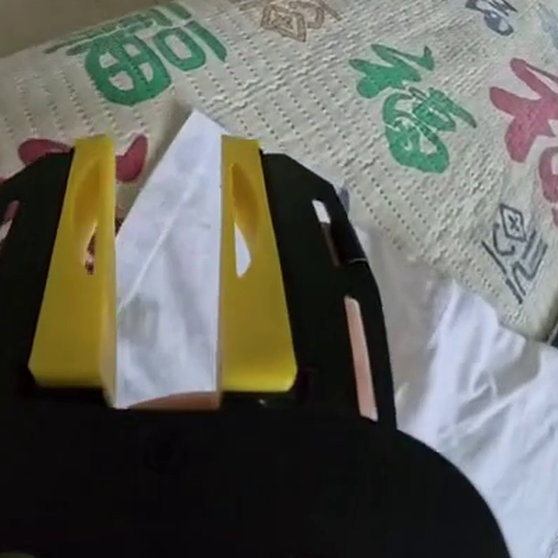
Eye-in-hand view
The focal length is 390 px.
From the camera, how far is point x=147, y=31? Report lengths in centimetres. Close to 25.3 centimetres.
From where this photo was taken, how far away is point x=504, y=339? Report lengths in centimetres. Maybe 31.6 centimetres.
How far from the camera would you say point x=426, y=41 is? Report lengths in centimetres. Its depth is about 36.2 centimetres.
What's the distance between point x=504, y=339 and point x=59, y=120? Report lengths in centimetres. About 38.3 centimetres, straight-line.
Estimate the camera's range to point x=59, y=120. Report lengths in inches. 8.7 inches or so.
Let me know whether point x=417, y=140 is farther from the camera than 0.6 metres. no
